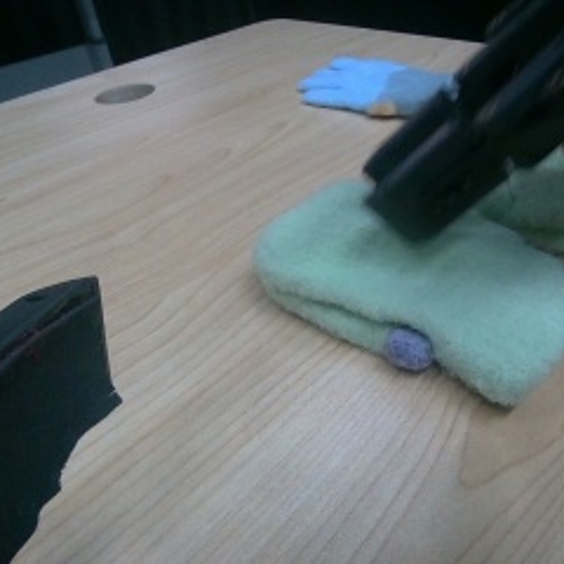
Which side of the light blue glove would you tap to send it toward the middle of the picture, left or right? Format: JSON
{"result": "right"}
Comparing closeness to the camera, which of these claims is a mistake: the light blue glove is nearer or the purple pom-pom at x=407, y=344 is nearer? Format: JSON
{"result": "the light blue glove is nearer"}
